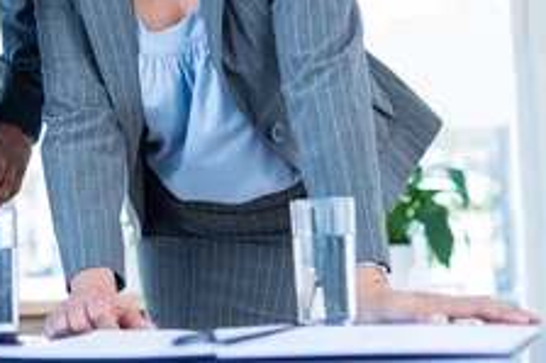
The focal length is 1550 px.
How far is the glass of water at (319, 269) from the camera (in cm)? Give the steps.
Edge pixels: (322, 198), (324, 324)
True size across the line of sight ≈ 11.7 cm
Size in pixels = √((324 − 322)² + (324 − 198)²) = 126 px
Depth = focal length × true size ÷ size in pixels = 1550 × 11.7 ÷ 126 = 143.9 cm
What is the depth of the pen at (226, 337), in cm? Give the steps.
Edge pixels: (173, 340), (291, 330)
True size across the line of sight ≈ 9.3 cm
Size in pixels = √((291 − 173)² + (340 − 330)²) = 118 px
Depth = focal length × true size ÷ size in pixels = 1550 × 9.3 ÷ 118 = 122.2 cm
